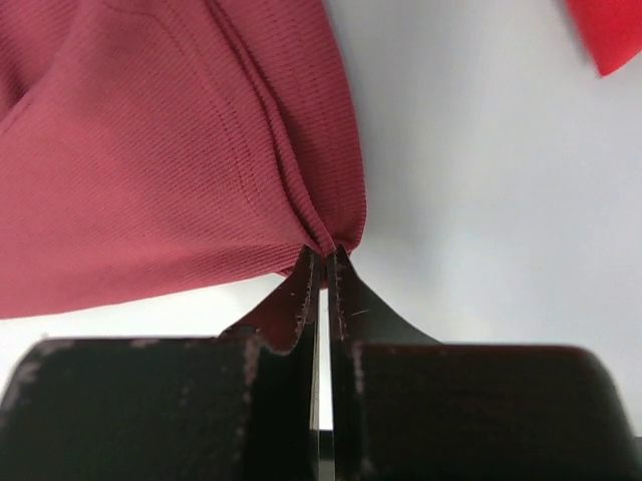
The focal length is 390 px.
Input: How far away from the viewer does the spot at (85,147) sit?
Output: 16.0 cm
Input: Give the depth of the spot at (121,237) relative to the camera.
Output: 18.1 cm
Input: Okay, the spot at (601,335) versus the spot at (317,97): which one's closer to the camera?
Output: the spot at (317,97)
Input: How far away from the viewer does the maroon cloth at (172,150) sit?
Output: 15.1 cm
